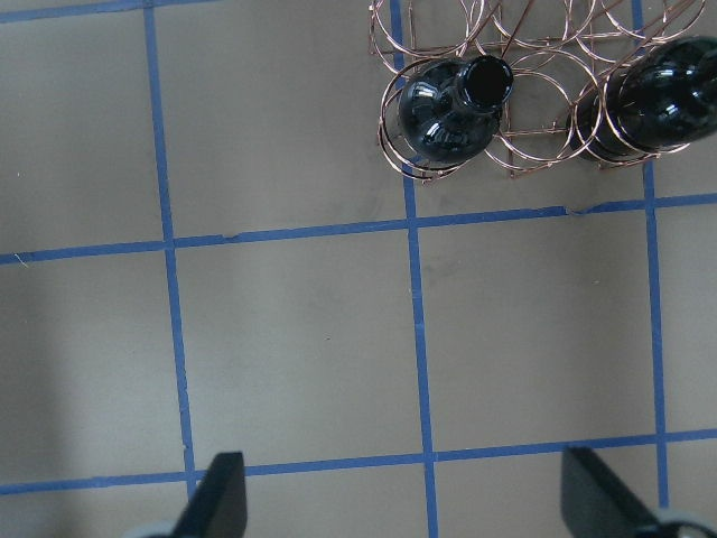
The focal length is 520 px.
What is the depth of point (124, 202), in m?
0.52
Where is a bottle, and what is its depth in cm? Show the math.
Position in the image: (444, 86)
Opposite edges: (402, 90), (498, 121)
Size in the image = sqrt((498 - 402)^2 + (121 - 90)^2) = 101 px
True size ≈ 6.9 cm
Distance = focal length * true size / size in the image = 520 * 6.9 / 101 = 35.5 cm
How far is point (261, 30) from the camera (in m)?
0.51
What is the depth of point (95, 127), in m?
0.52
